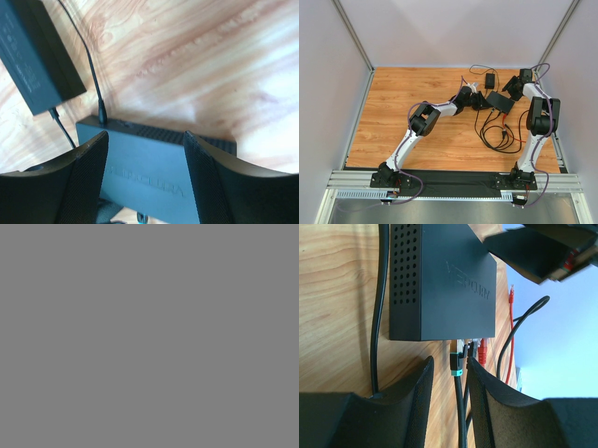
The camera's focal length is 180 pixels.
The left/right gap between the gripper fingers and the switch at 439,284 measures 0.7 centimeters to the left.
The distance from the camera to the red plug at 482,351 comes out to 23.9 centimeters.
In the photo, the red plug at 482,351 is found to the right of the gripper.
